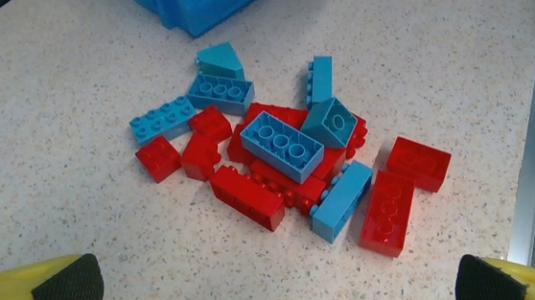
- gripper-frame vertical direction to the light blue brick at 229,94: down
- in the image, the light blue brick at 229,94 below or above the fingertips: above
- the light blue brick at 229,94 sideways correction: left: 51 millimeters
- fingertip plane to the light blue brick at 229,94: 293 millimeters
